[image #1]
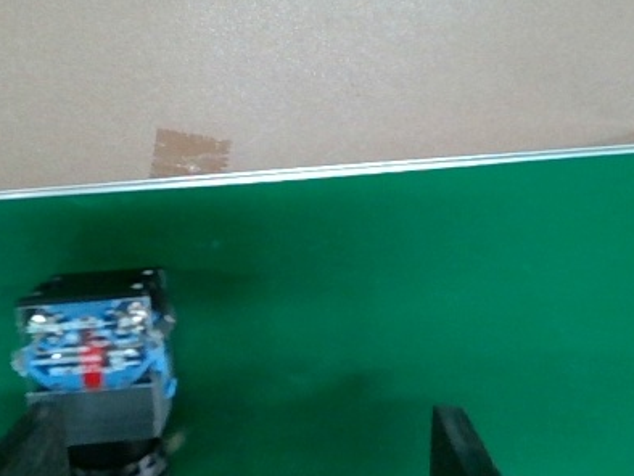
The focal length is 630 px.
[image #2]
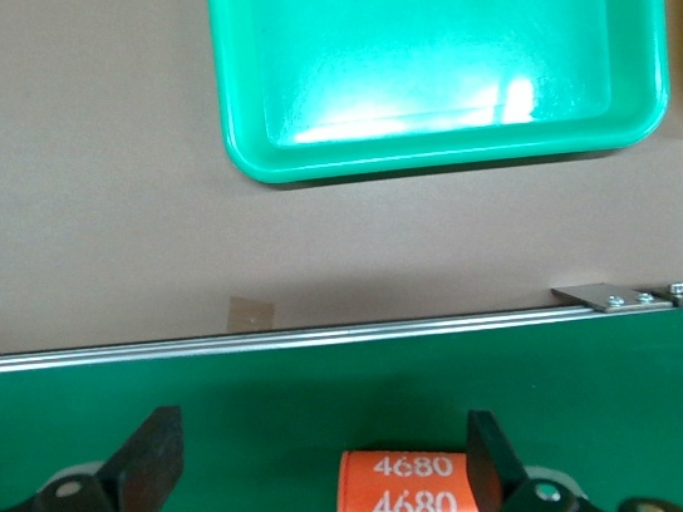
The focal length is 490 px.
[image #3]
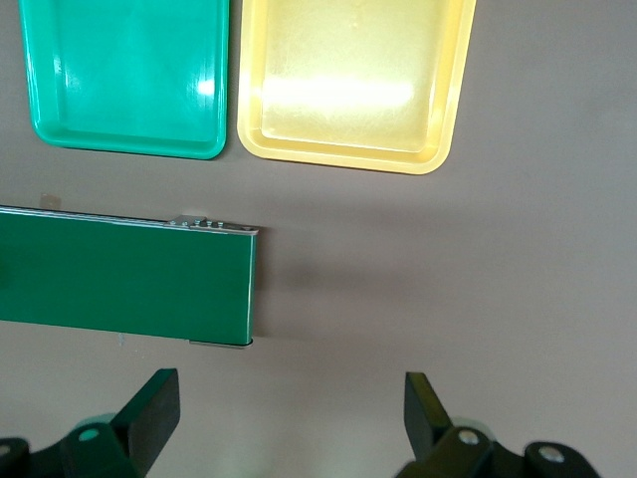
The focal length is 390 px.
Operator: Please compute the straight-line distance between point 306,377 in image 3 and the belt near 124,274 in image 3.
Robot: approximately 302 mm
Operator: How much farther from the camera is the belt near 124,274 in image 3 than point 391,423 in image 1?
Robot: 293 mm
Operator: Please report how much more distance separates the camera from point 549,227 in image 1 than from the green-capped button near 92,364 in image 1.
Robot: approximately 35 mm
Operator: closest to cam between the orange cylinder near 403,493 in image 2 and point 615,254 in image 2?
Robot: the orange cylinder near 403,493 in image 2
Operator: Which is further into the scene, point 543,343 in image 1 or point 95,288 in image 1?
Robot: point 543,343 in image 1
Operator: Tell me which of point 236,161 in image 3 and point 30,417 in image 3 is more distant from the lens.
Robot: point 30,417 in image 3
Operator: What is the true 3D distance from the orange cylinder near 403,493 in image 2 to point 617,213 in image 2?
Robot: approximately 208 mm
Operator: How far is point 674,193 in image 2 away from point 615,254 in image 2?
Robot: approximately 51 mm
